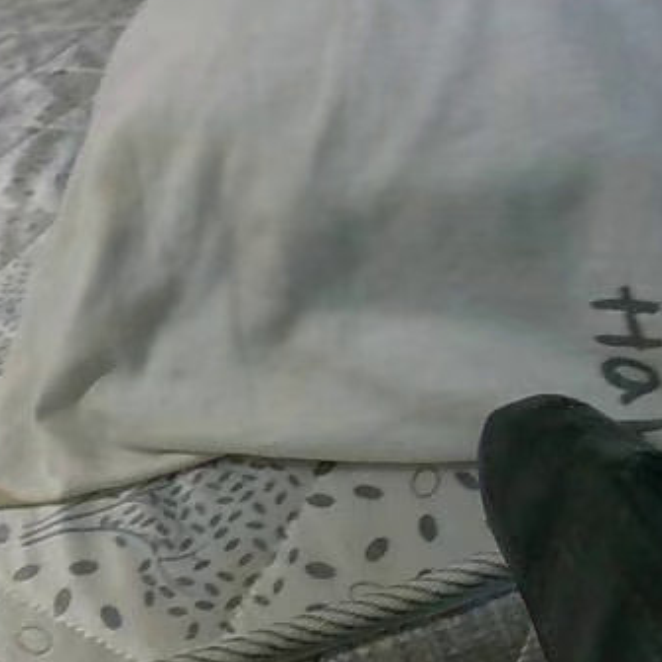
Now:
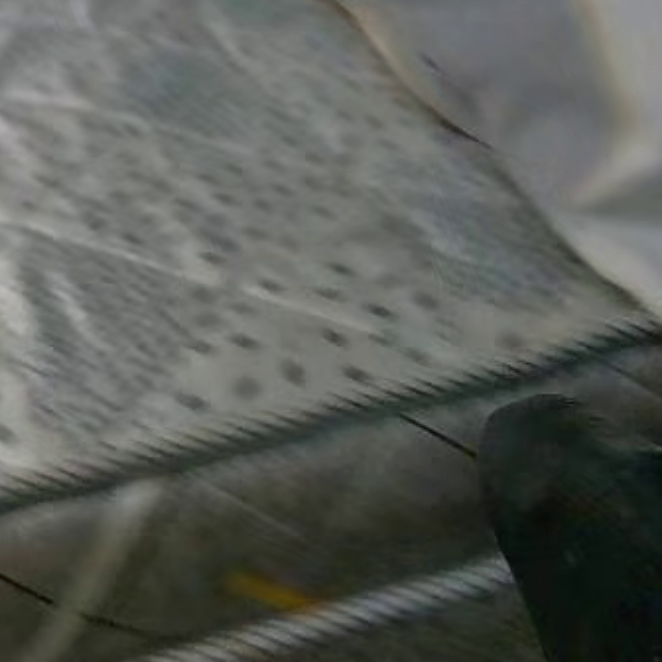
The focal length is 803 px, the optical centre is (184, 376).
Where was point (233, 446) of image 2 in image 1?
[374, 625]
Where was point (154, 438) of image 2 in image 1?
[284, 622]
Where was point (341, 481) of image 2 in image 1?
[499, 658]
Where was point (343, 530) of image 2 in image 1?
out of view
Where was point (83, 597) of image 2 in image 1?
out of view
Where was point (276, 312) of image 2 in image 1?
[399, 454]
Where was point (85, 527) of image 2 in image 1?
out of view
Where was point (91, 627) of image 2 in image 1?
out of view
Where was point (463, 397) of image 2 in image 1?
hidden
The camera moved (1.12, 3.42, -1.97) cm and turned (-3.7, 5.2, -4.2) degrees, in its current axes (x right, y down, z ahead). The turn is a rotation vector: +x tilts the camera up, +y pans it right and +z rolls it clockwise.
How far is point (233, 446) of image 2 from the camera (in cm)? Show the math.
In image 1: (374, 625)
Lens distortion: small
Without the rotation = (374, 625) rotated by (3.7, -5.2, 4.2) degrees = (280, 576)
Shift in y = 576 - 446 = 130 px
Pixels from centre = 576 - 376 = 200 px
Depth = (focal length * move down - pixels from centre * move ahead) / shift = (803 * 3.42 - 200 * (-1.97)) / 130 = (2746.26 - (-394)) / 130 = 3140.26 / 130 = 24.2 cm
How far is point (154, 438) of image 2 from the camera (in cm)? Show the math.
In image 1: (284, 622)
Lens distortion: small
Without the rotation = (284, 622) rotated by (3.7, -5.2, 4.2) degrees = (194, 569)
Shift in y = 569 - 438 = 131 px
Pixels from centre = 569 - 376 = 193 px
Depth = (focal length * move down - pixels from centre * move ahead) / shift = (803 * 3.42 - 193 * (-1.97)) / 131 = (2746.26 - (-380.21)) / 131 = 3126.47 / 131 = 23.9 cm
